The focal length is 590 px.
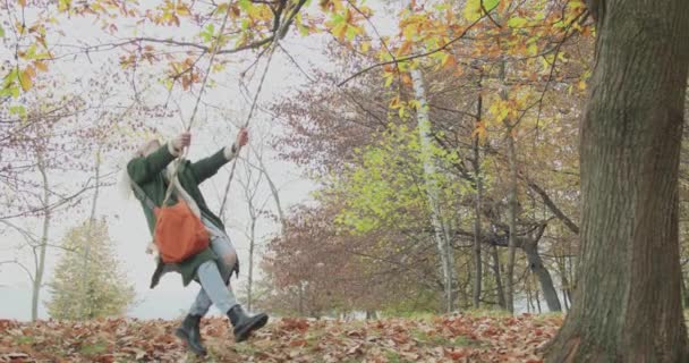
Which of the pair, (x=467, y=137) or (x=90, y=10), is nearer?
(x=90, y=10)

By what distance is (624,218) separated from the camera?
3.62 metres

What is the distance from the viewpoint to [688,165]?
38.7 feet

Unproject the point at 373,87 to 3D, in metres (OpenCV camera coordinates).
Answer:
(0.75, -2.44, 15.47)

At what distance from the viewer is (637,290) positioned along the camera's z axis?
3.55 metres

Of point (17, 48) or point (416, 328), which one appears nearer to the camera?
point (17, 48)

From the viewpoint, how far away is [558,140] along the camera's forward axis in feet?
42.6

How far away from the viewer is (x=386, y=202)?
13156 mm

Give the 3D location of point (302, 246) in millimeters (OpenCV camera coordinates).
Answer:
(-1183, 1814, 16516)

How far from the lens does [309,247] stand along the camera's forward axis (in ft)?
53.1

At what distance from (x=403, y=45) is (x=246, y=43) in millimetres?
1645

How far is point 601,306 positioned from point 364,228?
9.80 m

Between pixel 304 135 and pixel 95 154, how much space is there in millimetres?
5816

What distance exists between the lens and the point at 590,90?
12.9 feet

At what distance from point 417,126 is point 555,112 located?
9.73 feet

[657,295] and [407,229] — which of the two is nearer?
[657,295]

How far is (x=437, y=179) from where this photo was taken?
12633 millimetres

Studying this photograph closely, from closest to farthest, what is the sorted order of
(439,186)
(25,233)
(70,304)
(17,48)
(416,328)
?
(17,48) < (416,328) < (25,233) < (439,186) < (70,304)

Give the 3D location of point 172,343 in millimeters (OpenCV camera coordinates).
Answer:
(-1439, 1353, 4973)

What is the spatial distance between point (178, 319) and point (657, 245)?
5270 mm

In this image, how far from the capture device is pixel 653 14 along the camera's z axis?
3715mm

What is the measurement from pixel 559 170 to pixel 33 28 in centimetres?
1082

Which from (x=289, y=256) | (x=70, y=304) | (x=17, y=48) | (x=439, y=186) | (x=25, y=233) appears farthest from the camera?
(x=70, y=304)
